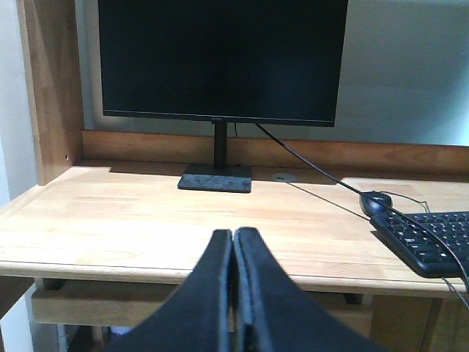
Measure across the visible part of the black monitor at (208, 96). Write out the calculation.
Physical size ≈ 54.0 cm
Edge pixels: (102, 96), (337, 96)
Size in pixels = 337 - 102 = 235 px
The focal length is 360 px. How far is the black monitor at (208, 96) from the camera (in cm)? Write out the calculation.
Distance = focal length * physical size / size in pixels = 360 * 54.0 / 235 = 82.7 cm
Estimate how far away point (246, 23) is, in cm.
80.9
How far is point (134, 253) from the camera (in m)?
0.58
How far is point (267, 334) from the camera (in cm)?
6.2
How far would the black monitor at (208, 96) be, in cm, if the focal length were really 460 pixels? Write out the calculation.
Distance = focal length * physical size / size in pixels = 460 * 54.0 / 235 = 105.7 cm
